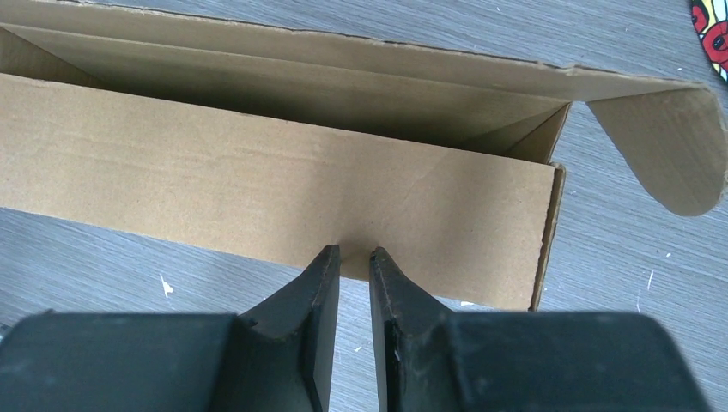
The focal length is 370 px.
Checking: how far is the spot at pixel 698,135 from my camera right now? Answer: Approximately 10.3 centimetres
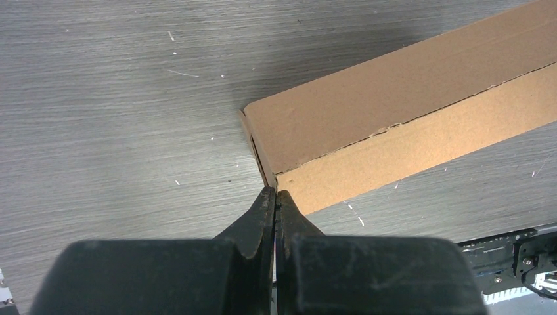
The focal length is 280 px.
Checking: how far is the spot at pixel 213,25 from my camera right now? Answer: Approximately 30.9 centimetres
